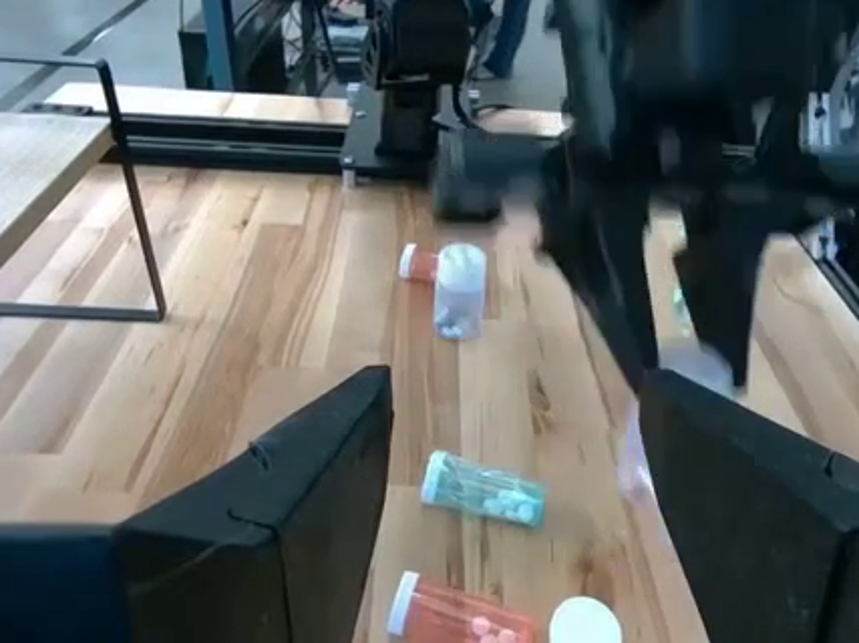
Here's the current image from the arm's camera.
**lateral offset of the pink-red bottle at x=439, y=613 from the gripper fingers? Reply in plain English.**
Compared with the fingertips, the pink-red bottle at x=439, y=613 sits off to the side by 1.0 in to the left.

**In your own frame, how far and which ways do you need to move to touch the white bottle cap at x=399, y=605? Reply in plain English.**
The three-part move needed to put the fingertips on the white bottle cap at x=399, y=605 is 1.7 in to the left, 7.2 in down and 5.2 in forward.

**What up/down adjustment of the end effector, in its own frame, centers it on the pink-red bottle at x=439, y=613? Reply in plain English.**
According to the wrist camera, the pink-red bottle at x=439, y=613 sits relative to the claw's center line at 7.5 in down.

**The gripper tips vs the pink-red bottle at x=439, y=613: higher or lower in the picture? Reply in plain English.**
In the picture, the gripper tips appear higher than the pink-red bottle at x=439, y=613.

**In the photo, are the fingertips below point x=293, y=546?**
No.

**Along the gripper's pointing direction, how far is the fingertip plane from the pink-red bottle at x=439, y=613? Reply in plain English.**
Looking down the gripper's axis, the fingertips are behind the pink-red bottle at x=439, y=613 by 5.3 in.

